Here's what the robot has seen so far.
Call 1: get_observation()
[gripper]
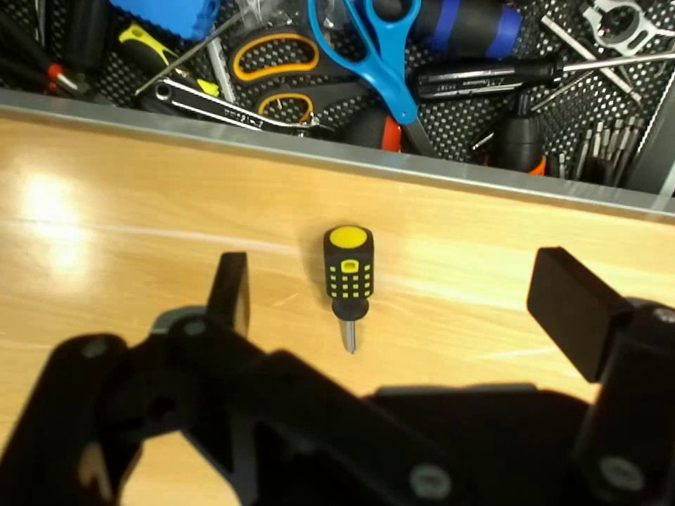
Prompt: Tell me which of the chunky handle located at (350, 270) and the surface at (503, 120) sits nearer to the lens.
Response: the chunky handle located at (350, 270)

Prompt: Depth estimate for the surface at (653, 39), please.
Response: approx. 41.7 centimetres

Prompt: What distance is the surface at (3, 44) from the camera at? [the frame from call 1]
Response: approx. 39.2 centimetres

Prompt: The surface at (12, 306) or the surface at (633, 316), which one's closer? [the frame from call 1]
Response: the surface at (633, 316)

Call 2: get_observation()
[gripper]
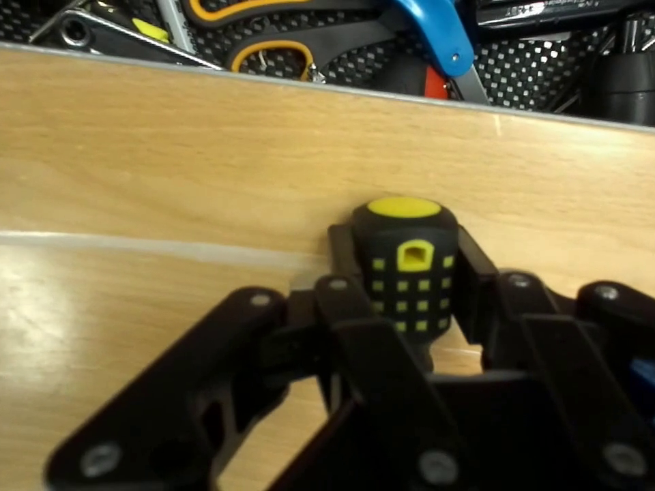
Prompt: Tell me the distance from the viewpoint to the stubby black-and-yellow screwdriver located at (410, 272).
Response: approx. 14.3 centimetres

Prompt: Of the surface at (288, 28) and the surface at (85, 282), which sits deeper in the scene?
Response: the surface at (288, 28)

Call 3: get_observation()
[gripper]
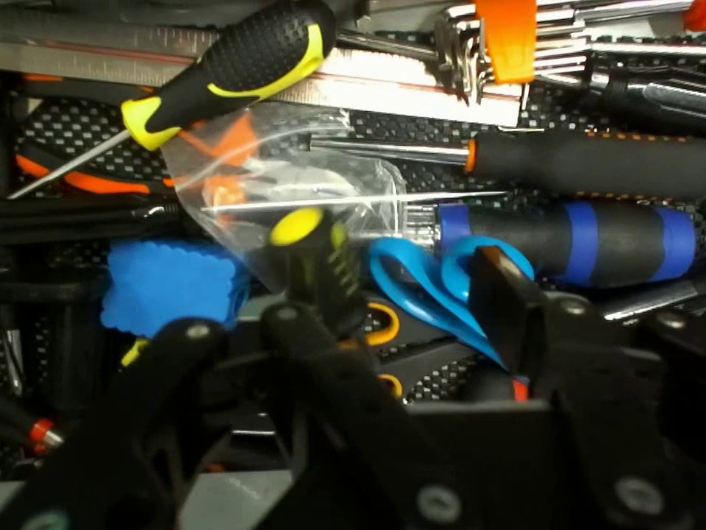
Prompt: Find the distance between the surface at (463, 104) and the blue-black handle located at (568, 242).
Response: approx. 8.7 centimetres

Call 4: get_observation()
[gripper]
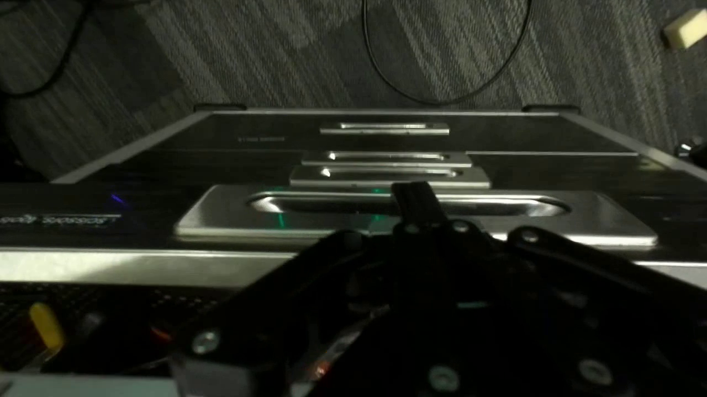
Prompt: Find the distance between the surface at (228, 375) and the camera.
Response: approx. 7.6 centimetres

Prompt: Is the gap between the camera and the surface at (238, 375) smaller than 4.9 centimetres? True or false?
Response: false

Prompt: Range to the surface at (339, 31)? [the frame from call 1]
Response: approx. 39.1 centimetres

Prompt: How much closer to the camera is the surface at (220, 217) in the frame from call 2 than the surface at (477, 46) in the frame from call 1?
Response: 20.8 centimetres

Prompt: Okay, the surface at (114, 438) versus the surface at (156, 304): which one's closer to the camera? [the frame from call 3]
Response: the surface at (114, 438)

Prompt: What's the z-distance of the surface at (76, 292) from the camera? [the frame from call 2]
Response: approx. 18.3 centimetres

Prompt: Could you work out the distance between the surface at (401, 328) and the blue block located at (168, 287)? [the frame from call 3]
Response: approx. 12.9 centimetres

